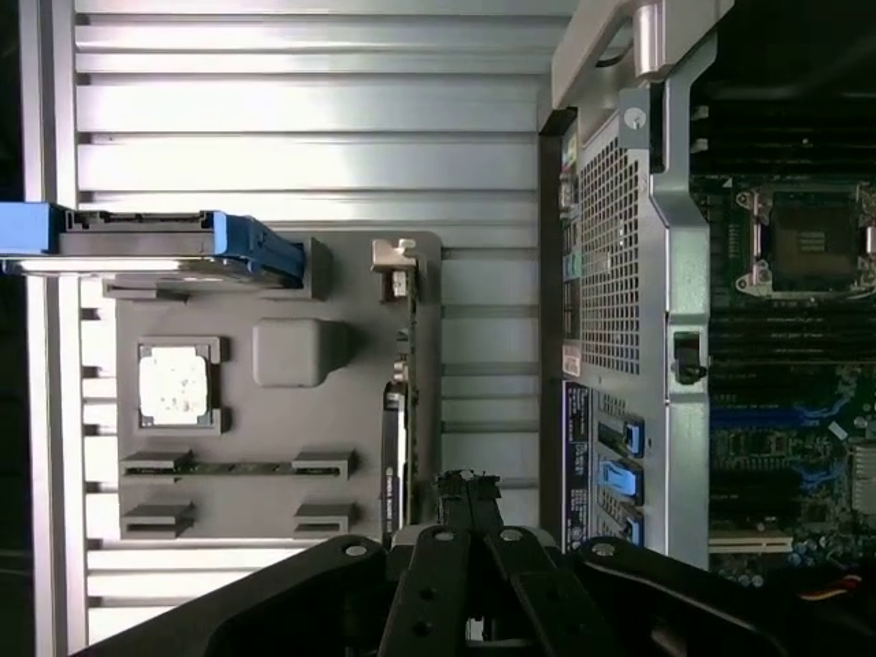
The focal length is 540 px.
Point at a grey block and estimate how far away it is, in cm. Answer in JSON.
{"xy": [296, 352], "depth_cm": 22.4}
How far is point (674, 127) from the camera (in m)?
0.216
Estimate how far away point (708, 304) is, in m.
0.203
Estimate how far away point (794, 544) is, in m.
0.357
